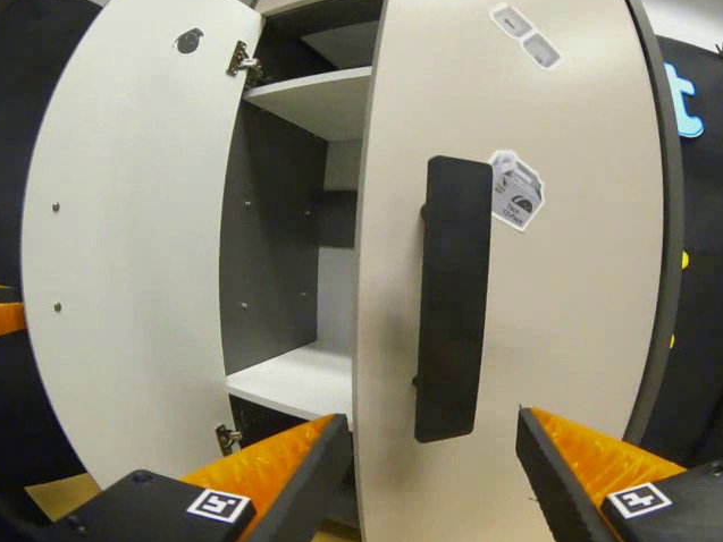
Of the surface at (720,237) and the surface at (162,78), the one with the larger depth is the surface at (720,237).
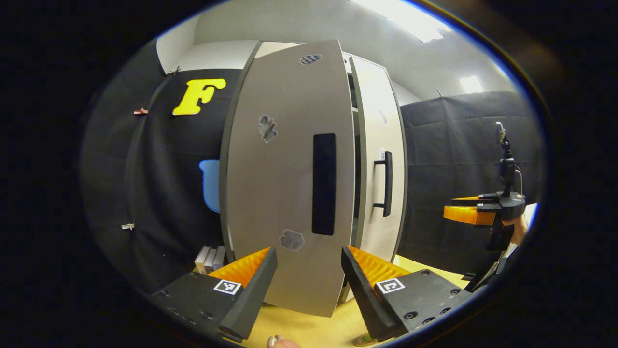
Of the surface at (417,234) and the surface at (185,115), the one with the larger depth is the surface at (417,234).
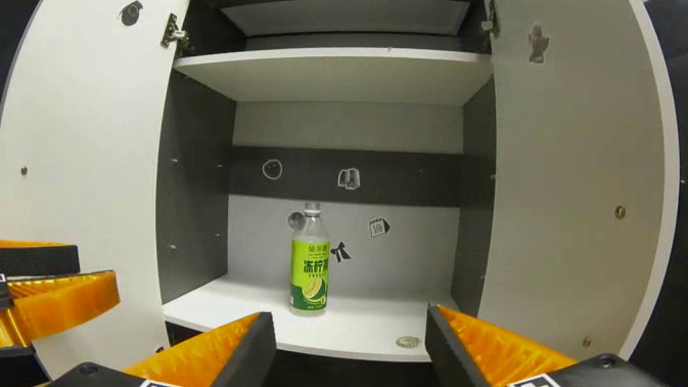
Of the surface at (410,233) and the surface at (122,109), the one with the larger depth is the surface at (410,233).
